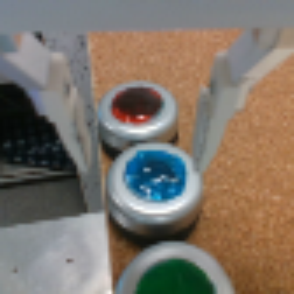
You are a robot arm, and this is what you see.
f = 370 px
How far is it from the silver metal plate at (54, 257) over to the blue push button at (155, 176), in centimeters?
55.7 centimetres
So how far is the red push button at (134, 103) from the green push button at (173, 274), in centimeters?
14.2 centimetres
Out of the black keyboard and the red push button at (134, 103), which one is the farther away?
the black keyboard
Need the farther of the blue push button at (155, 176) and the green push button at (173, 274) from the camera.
the blue push button
